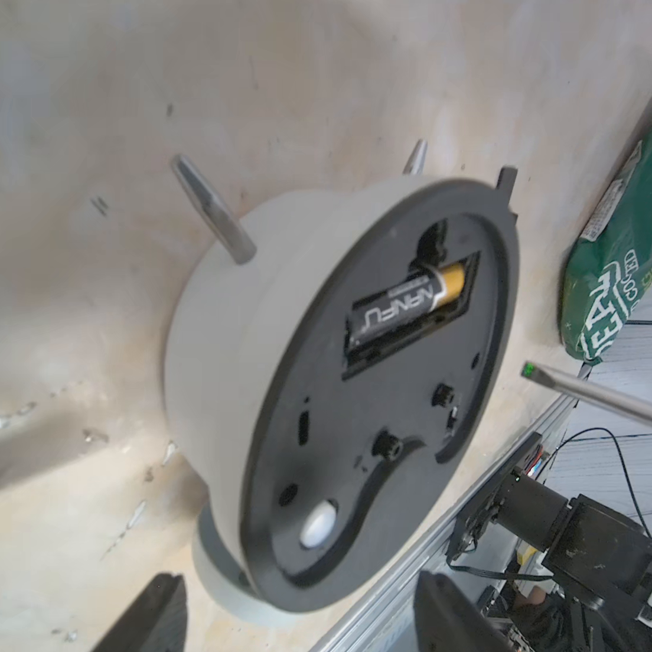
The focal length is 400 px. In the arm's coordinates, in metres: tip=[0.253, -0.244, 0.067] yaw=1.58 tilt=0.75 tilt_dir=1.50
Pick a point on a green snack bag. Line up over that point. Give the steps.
Green snack bag: at (632, 229)
Where the gripper would land: (176, 460)
Offset right in the picture: about 0.389 m
Offset up in the picture: about 0.014 m
Picture right, in the arm's axes = (cos(yaw), sin(yaw)) = (cos(1.58), sin(1.58)) = (-0.009, 1.000)
Picture up, in the arm's axes = (-sin(yaw), cos(yaw)) = (-1.000, -0.009)
Move = offset right * picture right + offset up * picture up = 0.389 * (-0.009, 1.000) + 0.014 * (-1.000, -0.009) = (-0.018, 0.389) m
New position = tip + move = (0.253, -0.244) + (-0.018, 0.389) = (0.235, 0.145) m
Distance to move = sqrt((-0.018)^2 + 0.389^2) = 0.389 m
Already lined up (within 0.02 m)? 0.389 >= 0.02, so no
